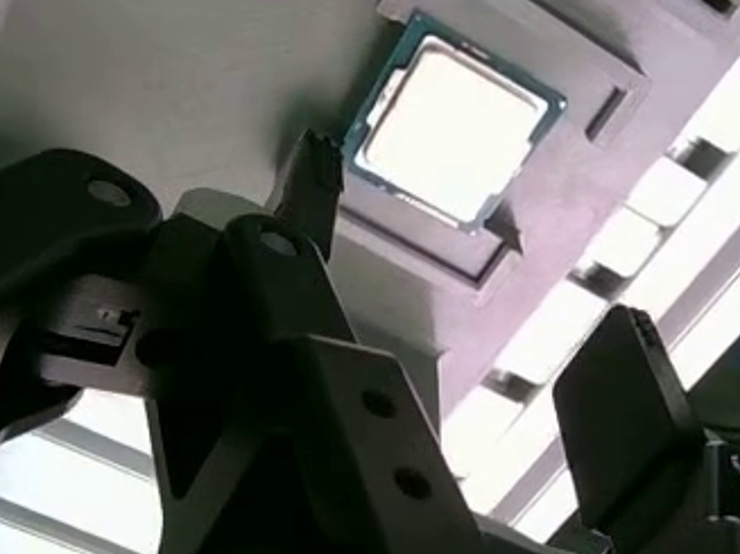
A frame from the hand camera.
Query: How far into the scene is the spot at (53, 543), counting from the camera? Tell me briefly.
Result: It's about 28.4 cm away.
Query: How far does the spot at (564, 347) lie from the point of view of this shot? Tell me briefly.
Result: It's roughly 24.3 cm from the lens.
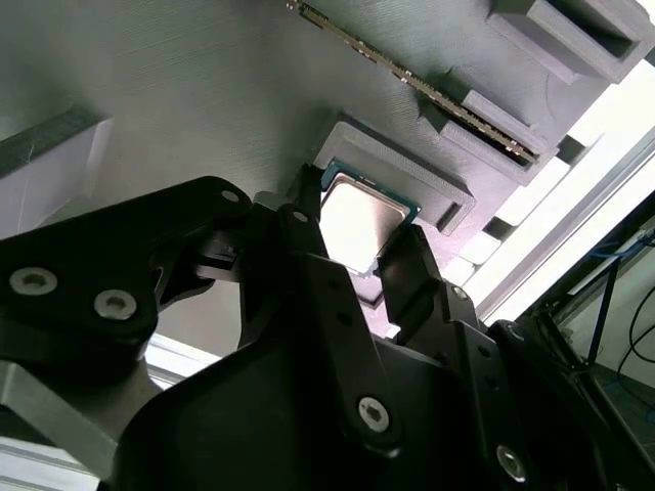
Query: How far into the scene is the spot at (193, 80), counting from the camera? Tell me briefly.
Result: It's about 13.3 cm away.
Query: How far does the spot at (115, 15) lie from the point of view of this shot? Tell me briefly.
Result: It's roughly 12.3 cm from the lens.
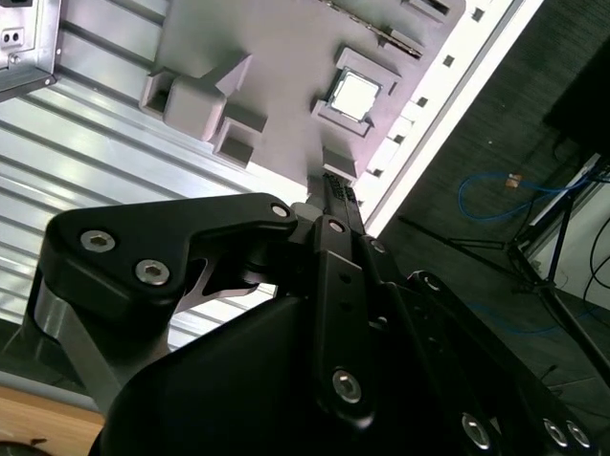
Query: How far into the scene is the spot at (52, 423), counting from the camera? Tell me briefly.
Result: It's about 86.1 cm away.
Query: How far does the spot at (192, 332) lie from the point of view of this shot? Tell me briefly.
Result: It's roughly 52.1 cm from the lens.
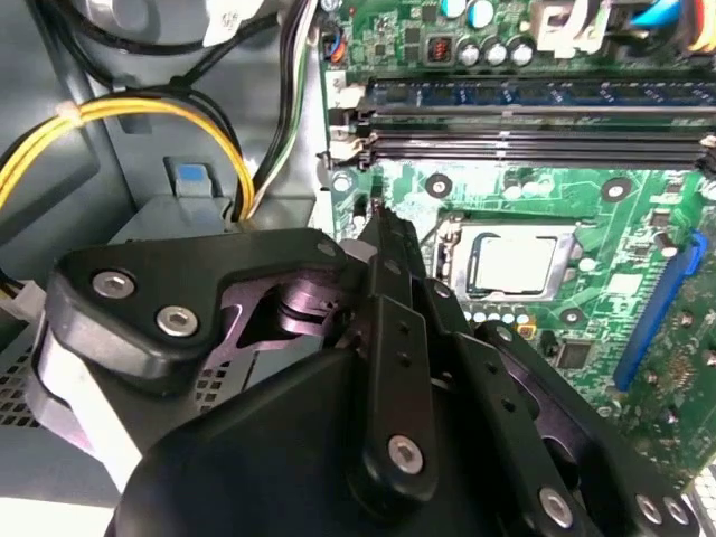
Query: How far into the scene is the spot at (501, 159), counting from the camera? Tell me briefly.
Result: It's about 18.2 cm away.
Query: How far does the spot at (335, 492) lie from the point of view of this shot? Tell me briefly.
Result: It's roughly 6.0 cm from the lens.
